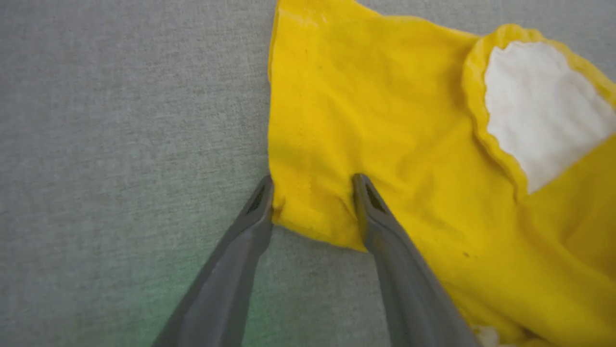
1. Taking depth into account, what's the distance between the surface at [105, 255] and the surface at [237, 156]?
0.064 m.
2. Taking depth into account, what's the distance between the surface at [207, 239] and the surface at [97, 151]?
0.061 m.
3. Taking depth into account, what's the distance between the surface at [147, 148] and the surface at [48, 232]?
0.049 m.
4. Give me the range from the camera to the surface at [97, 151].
0.098 m.
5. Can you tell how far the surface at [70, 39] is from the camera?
0.106 m.
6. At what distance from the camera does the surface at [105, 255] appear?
0.090 m.
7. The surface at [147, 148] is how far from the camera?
0.100 m.
